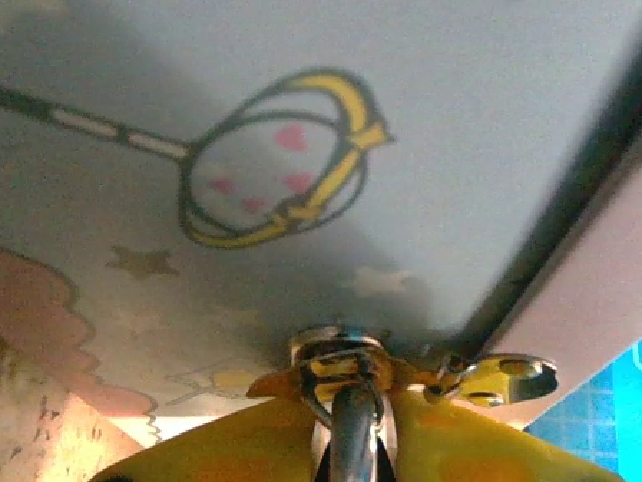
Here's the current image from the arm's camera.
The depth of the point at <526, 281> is 6.3 centimeters.
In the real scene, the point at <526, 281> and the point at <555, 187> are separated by 1.7 centimeters, point to point.
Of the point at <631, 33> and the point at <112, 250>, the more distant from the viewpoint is the point at <112, 250>.
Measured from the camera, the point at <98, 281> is 6.3 centimeters away.
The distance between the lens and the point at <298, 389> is 7.7 centimeters.
